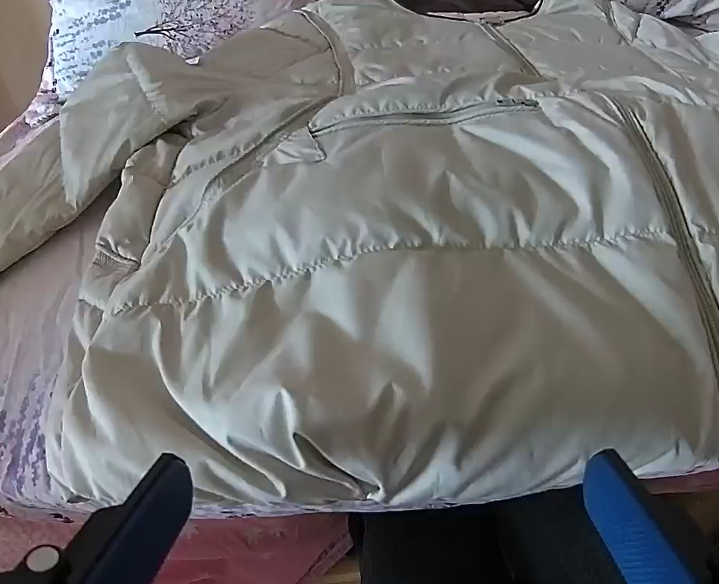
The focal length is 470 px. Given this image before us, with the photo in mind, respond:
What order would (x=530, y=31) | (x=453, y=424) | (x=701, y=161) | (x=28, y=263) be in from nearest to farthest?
(x=453, y=424), (x=701, y=161), (x=28, y=263), (x=530, y=31)

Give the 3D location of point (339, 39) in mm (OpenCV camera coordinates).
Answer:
(-21, -239, 402)

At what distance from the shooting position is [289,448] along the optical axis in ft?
0.440

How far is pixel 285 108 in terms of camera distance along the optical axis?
0.255 m

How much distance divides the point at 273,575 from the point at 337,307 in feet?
1.499

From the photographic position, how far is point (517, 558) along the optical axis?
1.162ft

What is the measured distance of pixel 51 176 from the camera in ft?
1.054

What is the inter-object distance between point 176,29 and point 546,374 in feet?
1.722

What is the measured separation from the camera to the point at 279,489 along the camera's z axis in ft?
0.451

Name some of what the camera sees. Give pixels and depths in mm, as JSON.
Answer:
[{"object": "large beige puffer jacket", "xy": [431, 256], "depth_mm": 171}]

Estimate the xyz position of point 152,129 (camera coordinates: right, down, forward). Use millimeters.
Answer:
(-139, -110, 284)

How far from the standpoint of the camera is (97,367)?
0.167m

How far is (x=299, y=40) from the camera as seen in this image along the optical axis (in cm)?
40.5

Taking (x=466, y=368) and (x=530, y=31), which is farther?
(x=530, y=31)

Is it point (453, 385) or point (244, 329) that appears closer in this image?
point (453, 385)

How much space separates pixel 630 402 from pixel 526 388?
0.135ft

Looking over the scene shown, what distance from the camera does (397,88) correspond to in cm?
24.6

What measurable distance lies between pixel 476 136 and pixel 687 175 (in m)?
0.113
